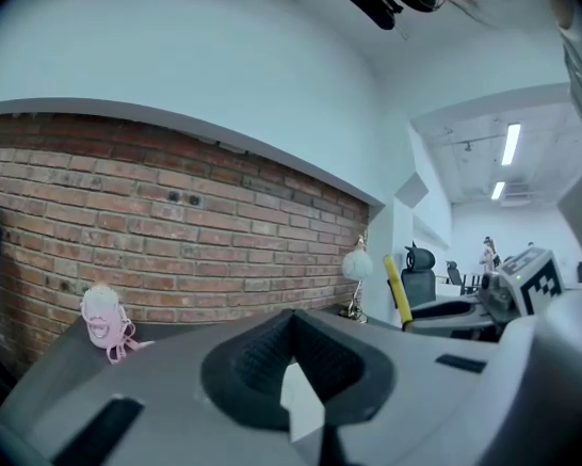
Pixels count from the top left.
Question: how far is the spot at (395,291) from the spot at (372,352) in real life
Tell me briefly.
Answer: Roughly 15.6 centimetres.

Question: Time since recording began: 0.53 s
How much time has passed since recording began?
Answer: 0.53 s

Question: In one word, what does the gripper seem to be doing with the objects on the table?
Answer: reaching

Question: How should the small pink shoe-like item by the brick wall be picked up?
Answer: gently, without pulling its straps

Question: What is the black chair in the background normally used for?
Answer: sitting on

